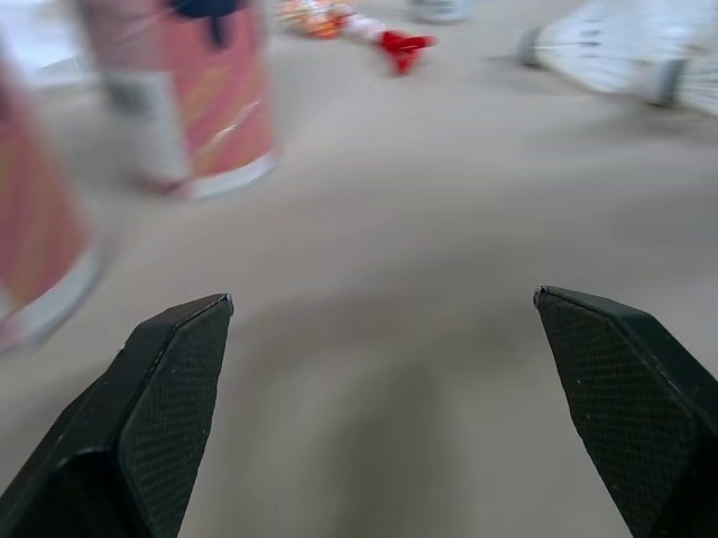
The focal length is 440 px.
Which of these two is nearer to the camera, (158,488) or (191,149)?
(158,488)

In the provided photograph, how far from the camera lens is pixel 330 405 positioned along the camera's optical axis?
11.2 cm

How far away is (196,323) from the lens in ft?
0.263

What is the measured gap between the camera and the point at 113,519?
58 millimetres

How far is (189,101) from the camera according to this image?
15.9 cm

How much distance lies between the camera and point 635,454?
0.068 metres

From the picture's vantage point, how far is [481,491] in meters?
0.094

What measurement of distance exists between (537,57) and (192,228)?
0.289 m

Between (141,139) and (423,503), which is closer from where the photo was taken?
(423,503)

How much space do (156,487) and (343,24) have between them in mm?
371

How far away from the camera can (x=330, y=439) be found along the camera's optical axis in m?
0.105

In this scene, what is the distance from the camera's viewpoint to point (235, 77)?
0.552 ft

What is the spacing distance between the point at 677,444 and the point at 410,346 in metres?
0.072

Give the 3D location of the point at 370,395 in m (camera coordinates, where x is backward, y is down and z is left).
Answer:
(-0.115, 0.033, -0.003)

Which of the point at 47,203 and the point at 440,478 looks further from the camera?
the point at 47,203

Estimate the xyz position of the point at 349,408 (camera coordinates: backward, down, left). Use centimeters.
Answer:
(-11.2, 3.5, 0.3)

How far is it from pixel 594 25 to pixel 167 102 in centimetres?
31.8

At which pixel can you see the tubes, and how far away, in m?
(214,101), 0.166 m
